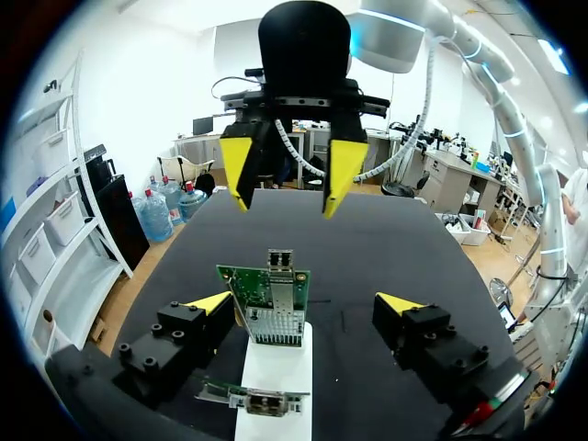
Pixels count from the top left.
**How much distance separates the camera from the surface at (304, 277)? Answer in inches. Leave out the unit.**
5.1

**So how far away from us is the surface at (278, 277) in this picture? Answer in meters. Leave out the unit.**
0.127

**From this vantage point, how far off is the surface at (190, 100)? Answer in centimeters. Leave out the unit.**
209.5

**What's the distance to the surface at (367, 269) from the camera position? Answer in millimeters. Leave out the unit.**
326

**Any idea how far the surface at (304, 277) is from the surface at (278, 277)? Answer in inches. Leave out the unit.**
0.7

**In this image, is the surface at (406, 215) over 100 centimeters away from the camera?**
No.

